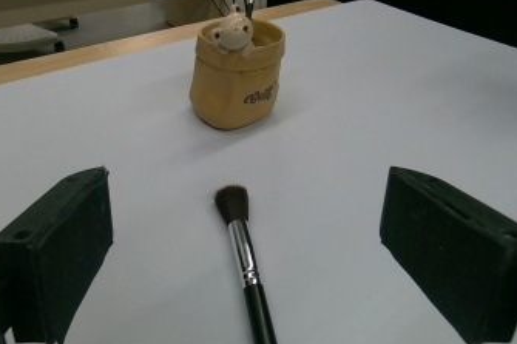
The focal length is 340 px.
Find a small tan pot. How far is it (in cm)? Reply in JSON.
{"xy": [235, 84], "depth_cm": 28.1}
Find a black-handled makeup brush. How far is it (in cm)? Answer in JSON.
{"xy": [230, 199], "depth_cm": 23.3}
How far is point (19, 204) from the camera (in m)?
0.242
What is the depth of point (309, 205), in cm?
24.8
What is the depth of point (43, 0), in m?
1.258
